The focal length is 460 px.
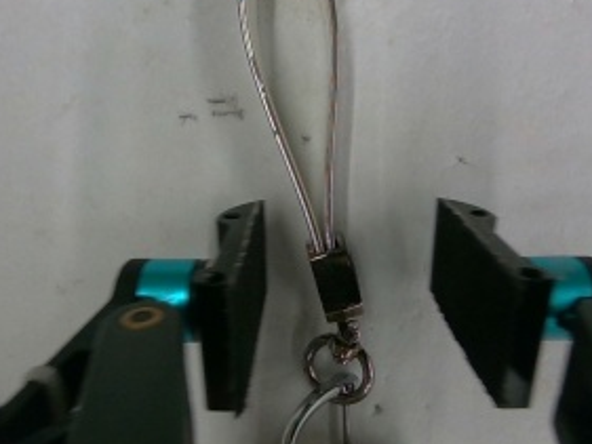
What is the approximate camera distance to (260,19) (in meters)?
0.114

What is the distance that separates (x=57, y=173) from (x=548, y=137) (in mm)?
123

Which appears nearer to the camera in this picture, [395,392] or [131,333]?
[131,333]

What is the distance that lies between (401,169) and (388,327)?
0.131 feet

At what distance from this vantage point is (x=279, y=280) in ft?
0.378

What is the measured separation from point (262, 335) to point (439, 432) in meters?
0.052

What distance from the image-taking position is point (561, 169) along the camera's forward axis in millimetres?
114

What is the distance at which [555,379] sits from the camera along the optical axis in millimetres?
101

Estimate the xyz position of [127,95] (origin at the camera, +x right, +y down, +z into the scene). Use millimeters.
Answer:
(-42, -32, 114)

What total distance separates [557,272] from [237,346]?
0.054 meters

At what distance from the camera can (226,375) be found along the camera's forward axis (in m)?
0.072

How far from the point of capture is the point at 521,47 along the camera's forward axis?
0.371 feet

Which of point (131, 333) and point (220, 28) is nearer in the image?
point (131, 333)

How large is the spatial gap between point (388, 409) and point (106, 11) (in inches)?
4.84

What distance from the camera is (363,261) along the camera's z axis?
4.53 inches

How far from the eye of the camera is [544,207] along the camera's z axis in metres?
0.114

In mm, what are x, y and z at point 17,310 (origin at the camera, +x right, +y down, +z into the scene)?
(-70, 22, 116)

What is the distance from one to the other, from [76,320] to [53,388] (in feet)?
0.193

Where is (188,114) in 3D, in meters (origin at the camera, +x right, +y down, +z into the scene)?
(-0.027, -0.027, 0.114)

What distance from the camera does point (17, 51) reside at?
115 mm

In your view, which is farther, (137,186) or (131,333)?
(137,186)
